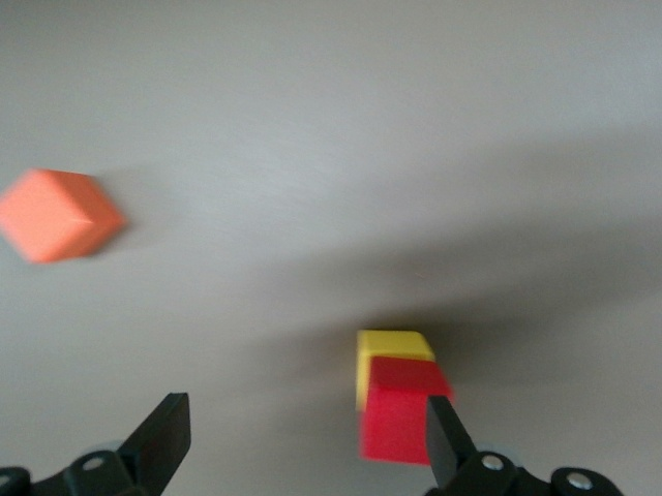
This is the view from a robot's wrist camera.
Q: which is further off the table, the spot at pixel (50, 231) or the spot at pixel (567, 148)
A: the spot at pixel (50, 231)
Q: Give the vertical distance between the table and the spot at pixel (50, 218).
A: approx. 46 mm
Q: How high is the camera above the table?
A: approx. 319 mm
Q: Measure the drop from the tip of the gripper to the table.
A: approx. 164 mm
